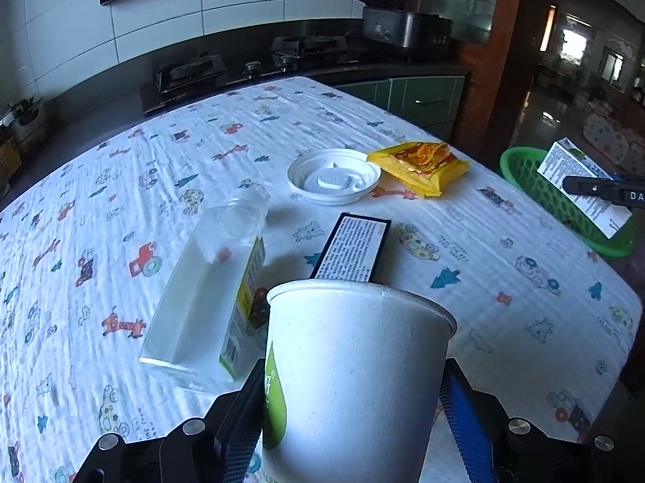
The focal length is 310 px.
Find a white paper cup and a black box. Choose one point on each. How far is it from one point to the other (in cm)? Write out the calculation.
White paper cup: pixel (350, 409), depth ≈ 8.1 cm
Black box: pixel (355, 246), depth ≈ 23.8 cm
Offset in the image plane ≈ 6.3 cm
Depth offset = 23.8 − 8.1 = 15.7 cm
Total distance = √(offset in the image plane² + depth offset²) = √(6.3² + 15.7²) = 16.9 cm
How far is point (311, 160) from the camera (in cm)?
32.9
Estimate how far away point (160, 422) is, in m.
0.161
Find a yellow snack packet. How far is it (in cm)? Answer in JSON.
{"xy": [418, 168], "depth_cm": 29.5}
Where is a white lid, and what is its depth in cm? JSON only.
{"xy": [334, 180], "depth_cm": 31.0}
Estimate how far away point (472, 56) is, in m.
0.925
